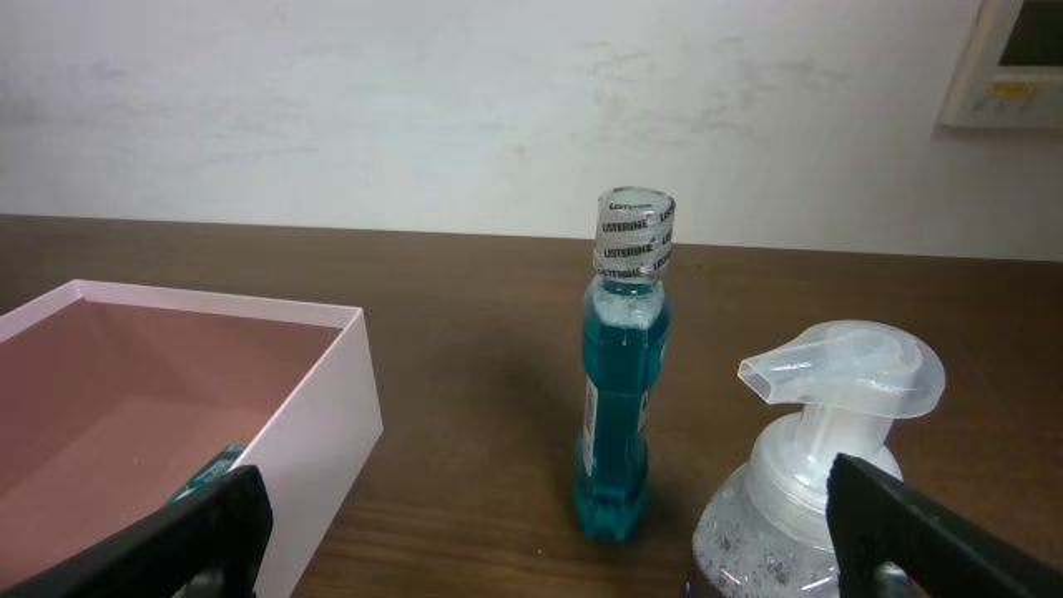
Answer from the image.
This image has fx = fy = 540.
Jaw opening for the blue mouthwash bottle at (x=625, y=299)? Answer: About 1.3 in.
